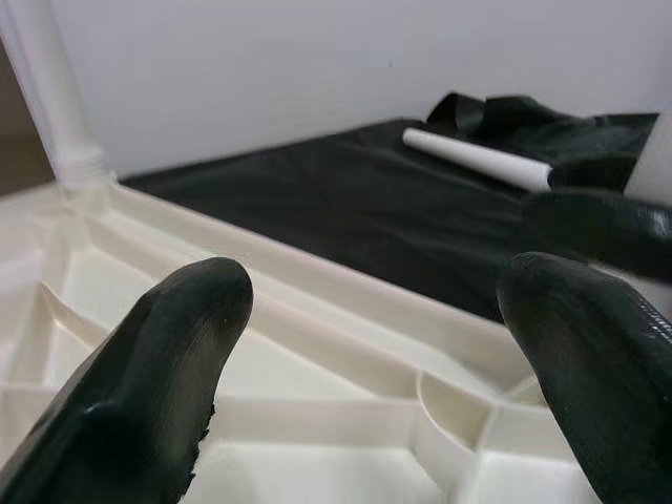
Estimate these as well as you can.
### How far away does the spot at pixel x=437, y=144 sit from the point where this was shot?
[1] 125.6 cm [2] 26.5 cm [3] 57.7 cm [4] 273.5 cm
[3] 57.7 cm

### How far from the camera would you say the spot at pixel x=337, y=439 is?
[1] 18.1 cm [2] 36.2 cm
[1] 18.1 cm

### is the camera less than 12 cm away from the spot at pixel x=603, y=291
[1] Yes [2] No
[1] Yes

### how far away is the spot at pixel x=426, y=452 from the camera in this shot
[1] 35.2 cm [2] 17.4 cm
[2] 17.4 cm

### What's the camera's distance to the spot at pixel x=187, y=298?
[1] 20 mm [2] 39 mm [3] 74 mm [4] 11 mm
[3] 74 mm

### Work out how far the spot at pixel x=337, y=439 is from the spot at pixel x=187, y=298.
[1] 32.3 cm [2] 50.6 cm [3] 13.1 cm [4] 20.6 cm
[3] 13.1 cm

